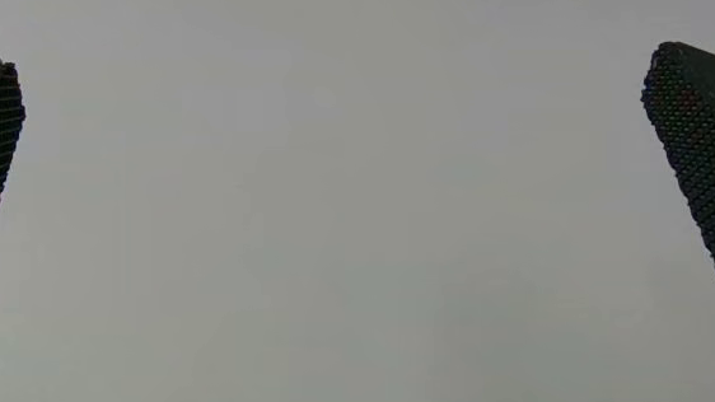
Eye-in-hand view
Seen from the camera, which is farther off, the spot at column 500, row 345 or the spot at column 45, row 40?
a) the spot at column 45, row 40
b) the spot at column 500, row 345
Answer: a)
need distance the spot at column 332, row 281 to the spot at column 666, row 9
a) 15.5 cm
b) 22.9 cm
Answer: b)
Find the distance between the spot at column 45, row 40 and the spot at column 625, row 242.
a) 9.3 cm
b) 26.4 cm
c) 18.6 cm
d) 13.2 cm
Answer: b)
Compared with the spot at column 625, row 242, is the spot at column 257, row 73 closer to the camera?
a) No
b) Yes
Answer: a)
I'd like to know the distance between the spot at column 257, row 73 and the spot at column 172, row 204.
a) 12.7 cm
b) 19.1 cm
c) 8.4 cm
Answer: c)
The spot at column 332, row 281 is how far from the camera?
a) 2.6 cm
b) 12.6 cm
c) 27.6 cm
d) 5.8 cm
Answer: c)
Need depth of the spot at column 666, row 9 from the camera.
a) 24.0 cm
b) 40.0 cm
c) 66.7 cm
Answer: b)
